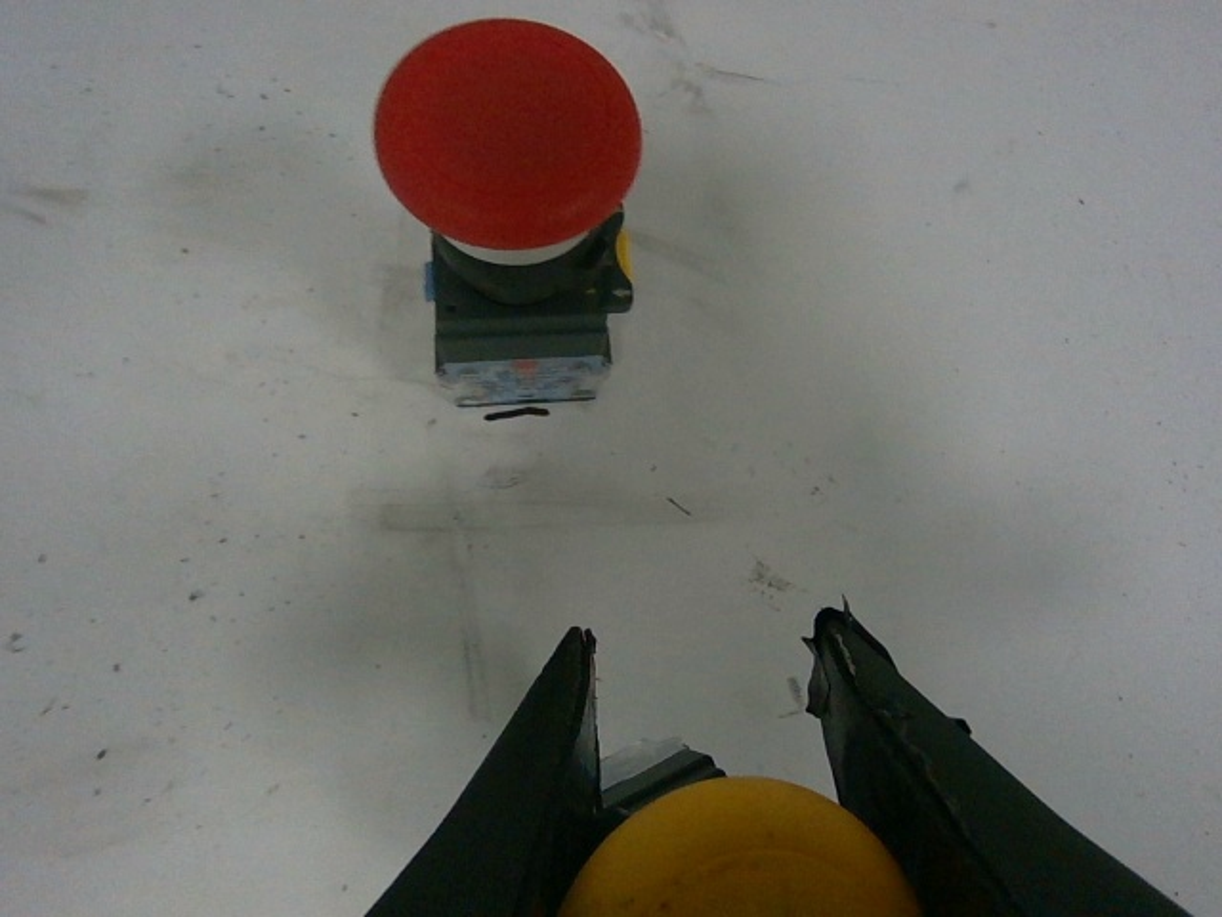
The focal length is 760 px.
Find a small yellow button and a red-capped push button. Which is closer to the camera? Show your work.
Small yellow button: at (745, 851), depth ≈ 7.0 cm
Red-capped push button: at (506, 134), depth ≈ 10.9 cm
Compare the depths: 7.0 < 10.9
Answer: small yellow button
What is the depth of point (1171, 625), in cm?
17.5
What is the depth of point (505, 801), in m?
0.068
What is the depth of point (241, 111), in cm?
19.2
